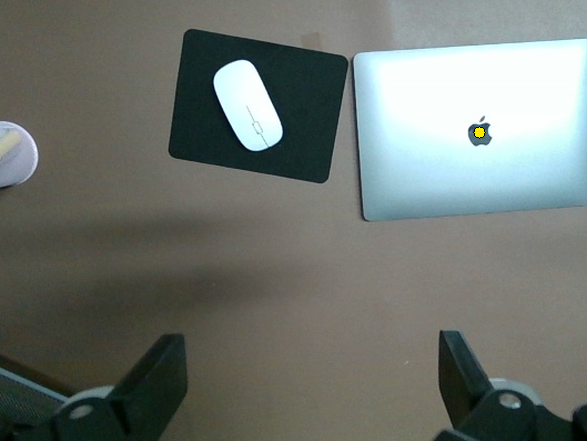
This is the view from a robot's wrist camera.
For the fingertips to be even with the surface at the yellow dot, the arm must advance 38.7 cm.
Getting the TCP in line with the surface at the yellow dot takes 18.4 cm right and 8.7 cm up.
